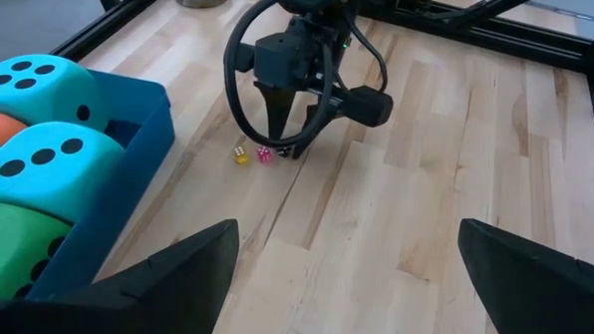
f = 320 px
Prompt: how far to the blue tray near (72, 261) from the fingertips
I need it in centimetres.
Response: 26.4 centimeters

Prompt: Is the target, the tiny yellow die, left or right of where the fingers are?
Response: left

Prompt: Teleop check — nudging the hand 63 centimeters forward, would it still be short of the tiny yellow die? (Y/N)
Response: N

